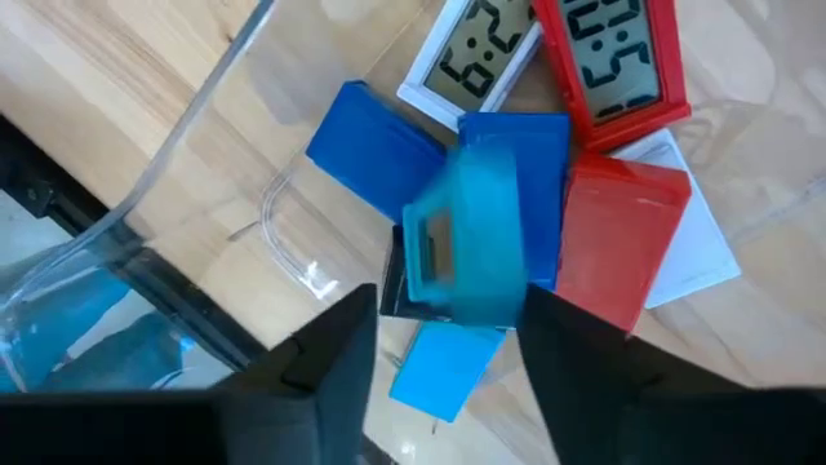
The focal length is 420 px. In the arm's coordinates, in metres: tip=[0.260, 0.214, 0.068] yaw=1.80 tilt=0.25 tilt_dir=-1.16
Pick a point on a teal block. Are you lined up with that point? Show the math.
Teal block: at (471, 239)
Where the gripper would land: (452, 301)
Error right in the image ≈ 0.004 m
Error up in the image ≈ 0.017 m
Image right, in the arm's axes = (cos(yaw), sin(yaw)) = (cos(1.80), sin(1.80)) = (-0.227, 0.974)
Image up, in the arm's axes = (-sin(yaw), cos(yaw)) = (-0.974, -0.227)
Move = error right × image right + error up × image up = 0.004 × (-0.227, 0.974) + 0.017 × (-0.974, -0.227) = (-0.017, 0.000) m
New position = tip + move = (0.260, 0.214) + (-0.017, 0.000) = (0.243, 0.214) m
Distance to move = √((-0.017)² + 0.000²) = 0.017 m
Lined up (within 0.02 m)? 0.017 < 0.02, so yes
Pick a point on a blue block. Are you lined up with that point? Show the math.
Blue block: at (368, 146)
Where the gripper would land: (452, 301)
Error right in the image ≈ -0.043 m
Error up in the image ≈ 0.026 m
Image right, in the arm's axes = (cos(yaw), sin(yaw)) = (cos(1.80), sin(1.80)) = (-0.227, 0.974)
Image up, in the arm's axes = (-sin(yaw), cos(yaw)) = (-0.974, -0.227)
Move = error right × image right + error up × image up = -0.043 × (-0.227, 0.974) + 0.026 × (-0.974, -0.227) = (-0.016, -0.048) m
New position = tip + move = (0.260, 0.214) + (-0.016, -0.048) = (0.244, 0.166) m
Distance to move = √((-0.016)² + (-0.048)²) = 0.051 m
Lined up (within 0.02 m)? 0.051 ≥ 0.02, so no
